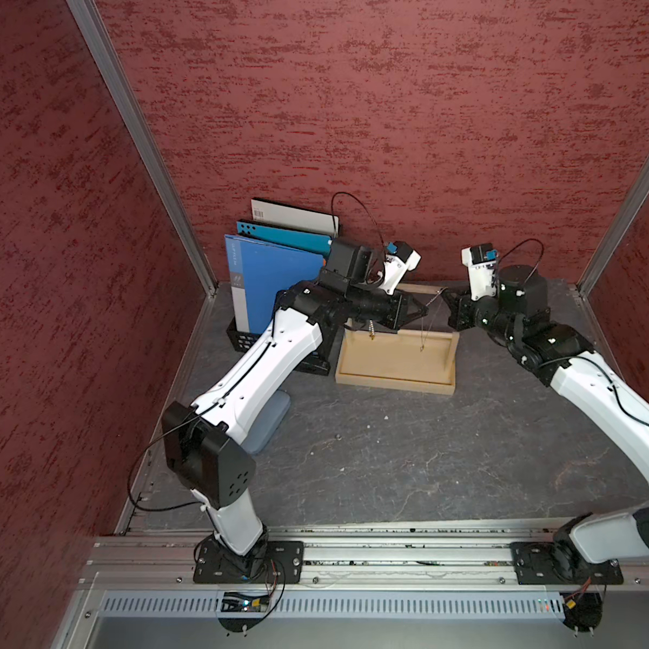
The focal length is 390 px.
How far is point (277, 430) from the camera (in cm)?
92.4
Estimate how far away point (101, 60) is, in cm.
76.7
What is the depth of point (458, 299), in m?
0.656
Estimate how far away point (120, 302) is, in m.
0.842
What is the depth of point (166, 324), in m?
1.032
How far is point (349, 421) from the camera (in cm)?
94.5
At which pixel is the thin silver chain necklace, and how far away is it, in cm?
(423, 335), 93.4 cm
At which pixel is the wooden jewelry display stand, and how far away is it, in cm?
(423, 361), 104.5 cm
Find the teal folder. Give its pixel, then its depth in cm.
(319, 243), 93.4 cm
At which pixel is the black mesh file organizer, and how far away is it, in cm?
(316, 363), 102.5 cm
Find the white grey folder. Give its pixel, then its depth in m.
(278, 214), 1.008 m
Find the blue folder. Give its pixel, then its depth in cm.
(256, 266), 90.1 cm
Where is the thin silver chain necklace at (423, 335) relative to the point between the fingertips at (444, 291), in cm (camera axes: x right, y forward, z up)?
-2.2, 16.9, -9.0
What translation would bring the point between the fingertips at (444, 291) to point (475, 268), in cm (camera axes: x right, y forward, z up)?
3.8, -9.8, 3.2
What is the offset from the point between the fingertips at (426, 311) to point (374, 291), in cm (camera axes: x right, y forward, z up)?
-9.7, -7.8, 3.2
